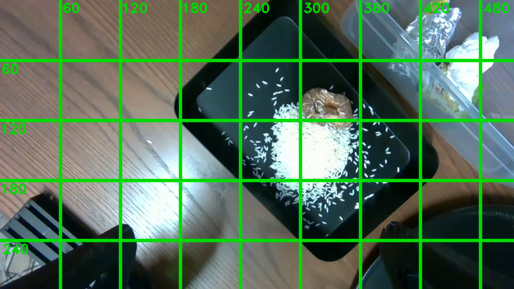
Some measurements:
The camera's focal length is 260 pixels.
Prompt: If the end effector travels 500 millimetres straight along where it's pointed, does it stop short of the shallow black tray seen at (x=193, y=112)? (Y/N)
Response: N.

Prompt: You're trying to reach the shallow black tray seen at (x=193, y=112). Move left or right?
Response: Left.

